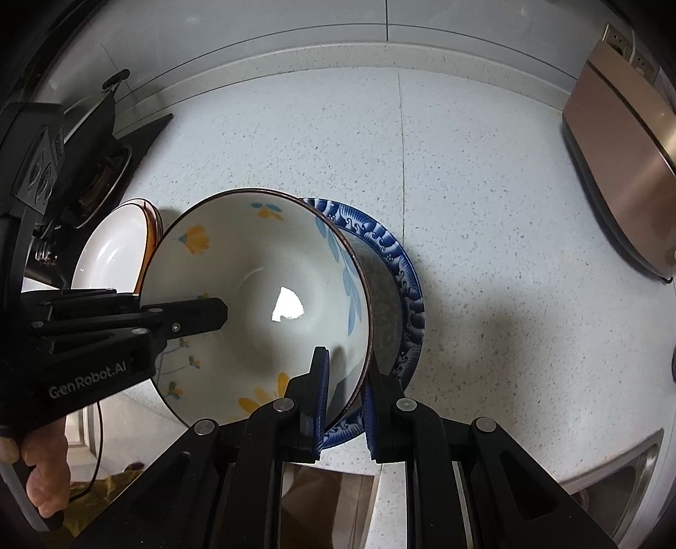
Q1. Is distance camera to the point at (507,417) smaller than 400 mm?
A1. yes

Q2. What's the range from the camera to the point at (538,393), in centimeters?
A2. 16.3 cm

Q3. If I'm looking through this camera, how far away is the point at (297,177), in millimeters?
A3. 240 mm

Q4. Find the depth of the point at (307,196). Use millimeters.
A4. 232 mm

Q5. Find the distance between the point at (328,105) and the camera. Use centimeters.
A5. 28.0 cm

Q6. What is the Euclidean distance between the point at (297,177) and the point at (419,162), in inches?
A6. 4.9 in

